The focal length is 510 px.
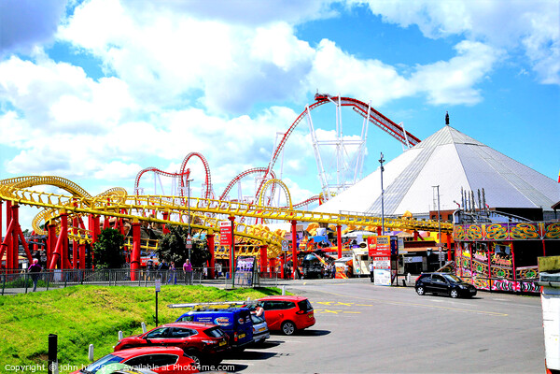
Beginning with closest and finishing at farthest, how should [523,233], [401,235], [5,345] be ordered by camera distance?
1. [5,345]
2. [523,233]
3. [401,235]

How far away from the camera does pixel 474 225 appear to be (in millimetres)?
37125

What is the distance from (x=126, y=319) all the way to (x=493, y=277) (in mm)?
25867

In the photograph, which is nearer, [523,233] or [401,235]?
[523,233]

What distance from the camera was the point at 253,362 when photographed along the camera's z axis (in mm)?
14945

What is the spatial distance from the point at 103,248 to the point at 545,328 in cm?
4846

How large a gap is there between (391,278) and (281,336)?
24201 millimetres

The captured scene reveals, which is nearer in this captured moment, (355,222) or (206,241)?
(206,241)

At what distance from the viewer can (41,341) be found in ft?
52.7

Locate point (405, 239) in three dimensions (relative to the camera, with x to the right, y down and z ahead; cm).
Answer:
(1747, 734, 7138)

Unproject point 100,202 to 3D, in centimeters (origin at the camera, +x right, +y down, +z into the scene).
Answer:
(-1777, 152, 5072)

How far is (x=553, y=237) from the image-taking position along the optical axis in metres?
33.1

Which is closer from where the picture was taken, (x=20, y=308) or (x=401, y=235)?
(x=20, y=308)

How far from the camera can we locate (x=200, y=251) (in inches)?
1917

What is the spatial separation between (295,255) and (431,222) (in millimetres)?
23470

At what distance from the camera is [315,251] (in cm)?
6456

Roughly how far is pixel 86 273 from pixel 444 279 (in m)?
21.4

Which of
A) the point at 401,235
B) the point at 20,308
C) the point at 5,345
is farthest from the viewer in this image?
the point at 401,235

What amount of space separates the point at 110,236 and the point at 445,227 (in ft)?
141

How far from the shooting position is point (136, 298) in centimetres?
2452

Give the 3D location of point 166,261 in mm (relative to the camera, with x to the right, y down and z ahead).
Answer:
(-10615, 6946, 48000)

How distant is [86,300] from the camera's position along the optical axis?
72.8 ft

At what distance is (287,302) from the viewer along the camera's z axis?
1980cm
